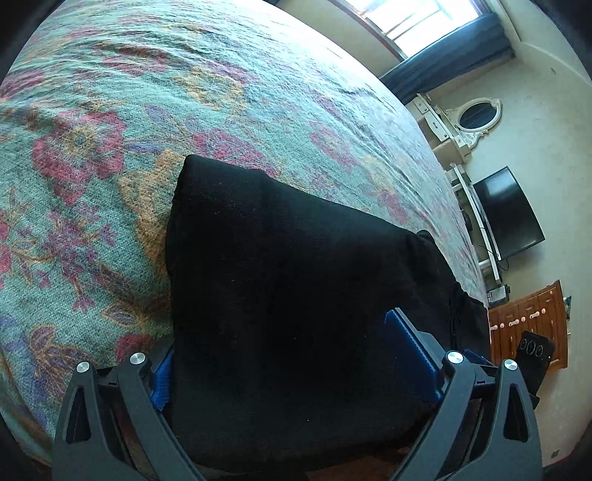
- the spot at pixel (439, 106) camera distance: 2261 mm
- range to the spot at pixel (133, 157): 102 mm
- the spot at pixel (206, 247) observed depth: 87 mm
- nearer the camera, the spot at pixel (477, 184) or the spot at pixel (124, 332): The spot at pixel (124, 332)
